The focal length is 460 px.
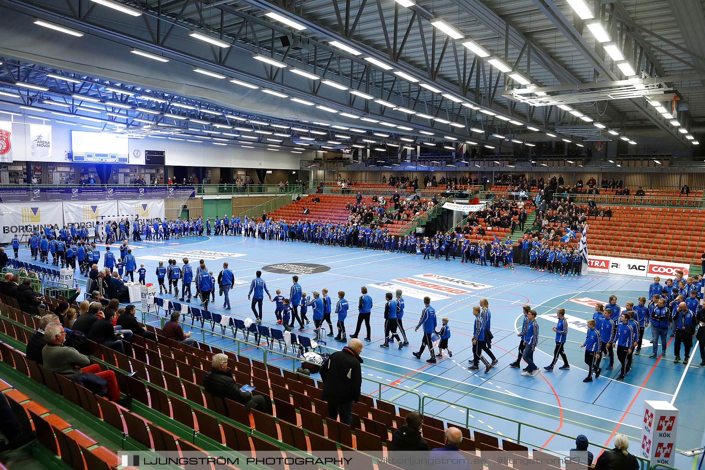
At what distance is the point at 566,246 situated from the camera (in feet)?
91.3

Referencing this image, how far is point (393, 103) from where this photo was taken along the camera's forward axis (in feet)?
72.2

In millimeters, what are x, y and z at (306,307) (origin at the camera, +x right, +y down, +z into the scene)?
(-1527, 2377, 15227)

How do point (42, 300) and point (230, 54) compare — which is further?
point (230, 54)

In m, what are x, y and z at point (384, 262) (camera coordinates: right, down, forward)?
(2.04, 1.77, 29.64)

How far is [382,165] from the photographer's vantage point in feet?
177

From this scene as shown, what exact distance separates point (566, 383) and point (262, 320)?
32.1 ft

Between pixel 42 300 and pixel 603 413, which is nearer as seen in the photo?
pixel 603 413

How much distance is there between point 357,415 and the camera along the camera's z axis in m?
7.23

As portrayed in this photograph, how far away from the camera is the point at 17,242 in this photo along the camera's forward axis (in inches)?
1121

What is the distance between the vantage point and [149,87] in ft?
63.6

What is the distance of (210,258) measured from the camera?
29672mm

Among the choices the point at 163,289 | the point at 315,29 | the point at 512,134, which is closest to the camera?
the point at 315,29

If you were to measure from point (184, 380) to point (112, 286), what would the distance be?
1135cm

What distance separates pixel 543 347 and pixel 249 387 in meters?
10.1

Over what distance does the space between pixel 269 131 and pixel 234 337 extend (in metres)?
35.2

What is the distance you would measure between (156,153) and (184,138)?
3.15 m

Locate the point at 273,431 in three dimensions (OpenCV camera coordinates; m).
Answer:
(-0.99, 2.47, 5.82)

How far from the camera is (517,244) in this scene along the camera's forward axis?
3156 centimetres

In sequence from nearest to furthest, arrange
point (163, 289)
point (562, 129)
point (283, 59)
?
point (283, 59) → point (163, 289) → point (562, 129)

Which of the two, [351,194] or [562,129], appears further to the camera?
[351,194]

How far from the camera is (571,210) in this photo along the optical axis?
109 feet

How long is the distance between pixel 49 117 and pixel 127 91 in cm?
1708
